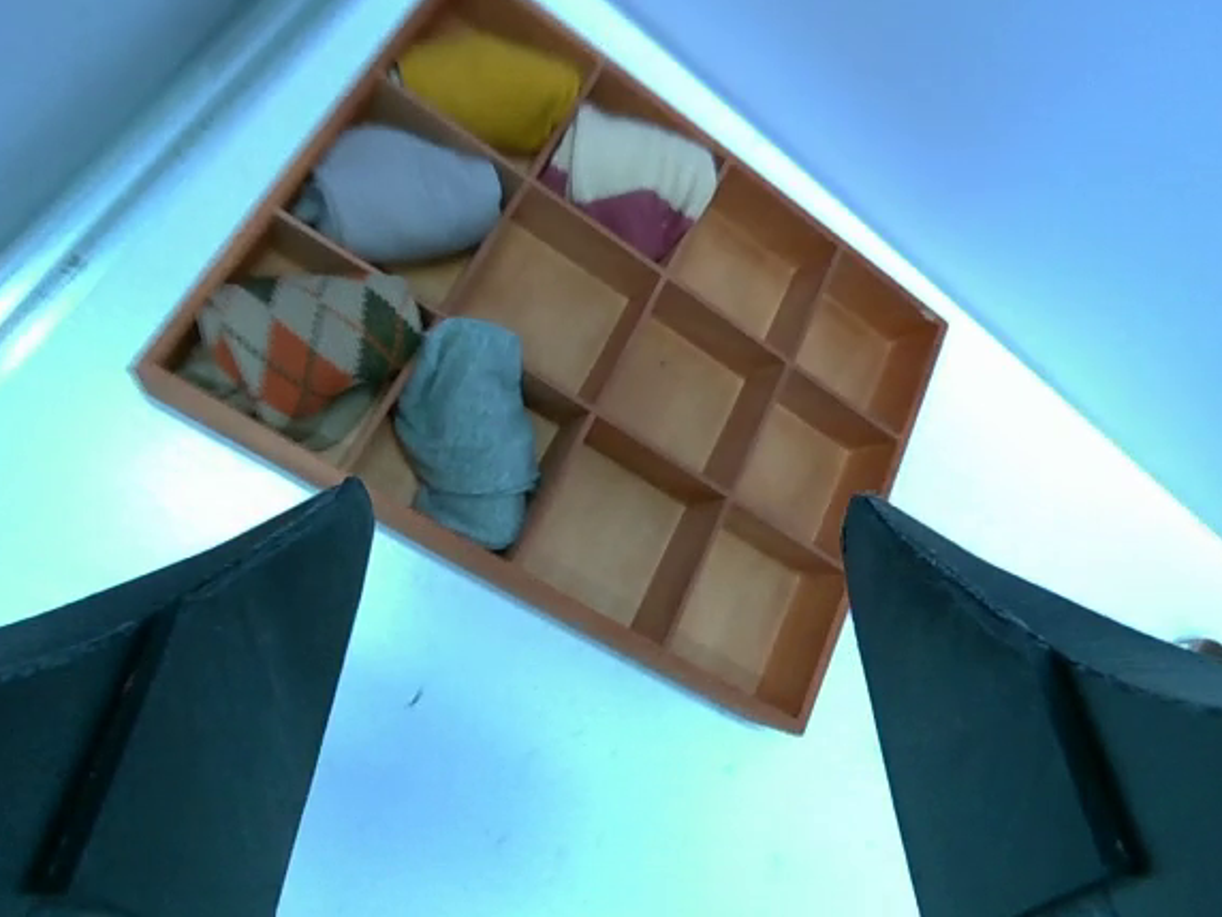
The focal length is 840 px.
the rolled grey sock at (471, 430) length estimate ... 0.101 m
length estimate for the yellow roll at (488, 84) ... 0.076 m
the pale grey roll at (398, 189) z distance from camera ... 0.376 m
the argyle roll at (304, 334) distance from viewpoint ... 0.337 m
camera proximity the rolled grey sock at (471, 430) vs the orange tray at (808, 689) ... the rolled grey sock
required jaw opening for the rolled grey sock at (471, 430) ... 0.060 m
